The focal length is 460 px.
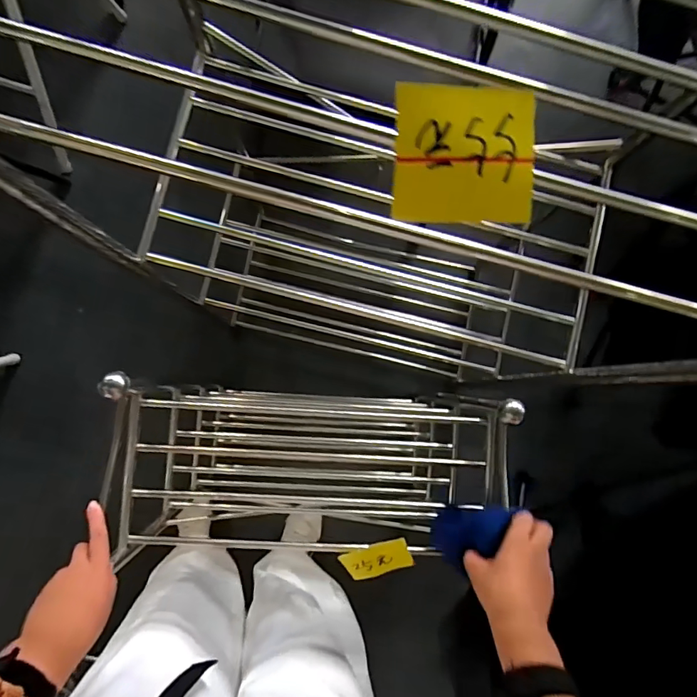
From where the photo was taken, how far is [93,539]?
50.8 cm

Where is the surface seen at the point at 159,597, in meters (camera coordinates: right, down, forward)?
(-0.303, 0.400, 0.743)

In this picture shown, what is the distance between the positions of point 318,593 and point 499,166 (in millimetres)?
967

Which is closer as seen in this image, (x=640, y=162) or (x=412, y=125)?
(x=412, y=125)

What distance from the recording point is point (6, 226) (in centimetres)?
114.3

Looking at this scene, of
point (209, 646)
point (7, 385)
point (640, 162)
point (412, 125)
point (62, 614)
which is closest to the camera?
point (412, 125)

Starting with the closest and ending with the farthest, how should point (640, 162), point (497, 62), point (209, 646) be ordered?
point (209, 646), point (640, 162), point (497, 62)

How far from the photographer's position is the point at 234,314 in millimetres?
1120

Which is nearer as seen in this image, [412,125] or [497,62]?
[412,125]

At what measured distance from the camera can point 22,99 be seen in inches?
39.53

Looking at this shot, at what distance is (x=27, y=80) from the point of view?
0.982 m

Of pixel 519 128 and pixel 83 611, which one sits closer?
pixel 519 128

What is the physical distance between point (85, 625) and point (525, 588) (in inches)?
17.40

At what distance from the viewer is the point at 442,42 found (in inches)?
33.78

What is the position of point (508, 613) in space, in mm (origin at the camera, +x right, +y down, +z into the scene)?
(155, 257, 450)

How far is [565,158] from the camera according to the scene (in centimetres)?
65.2

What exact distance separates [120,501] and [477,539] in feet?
1.486

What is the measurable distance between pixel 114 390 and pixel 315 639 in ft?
1.600

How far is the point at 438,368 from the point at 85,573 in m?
0.893

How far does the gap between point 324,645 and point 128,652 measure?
0.279 metres

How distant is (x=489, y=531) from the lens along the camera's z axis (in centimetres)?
54.3

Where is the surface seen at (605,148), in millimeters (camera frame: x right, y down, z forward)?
(343, -268, 620)

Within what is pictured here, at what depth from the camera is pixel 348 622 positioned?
970 millimetres
